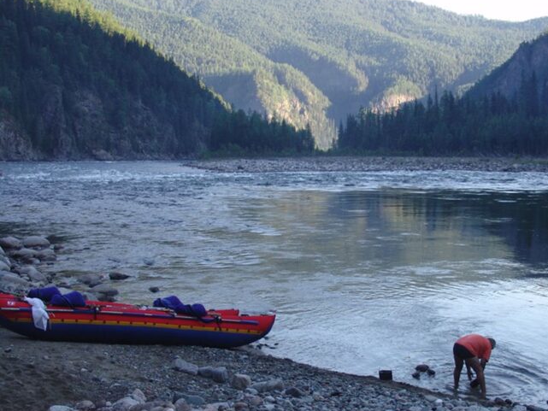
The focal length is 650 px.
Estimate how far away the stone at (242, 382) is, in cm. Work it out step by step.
Edges: (231, 381), (251, 382)
Real size ≈ 33.0 cm
Apparent size = √((251 − 231)² + (382 − 381)²) = 20 px
Depth = focal length × real size / apparent size = 650 × 33.0 / 20 = 1072.5 cm
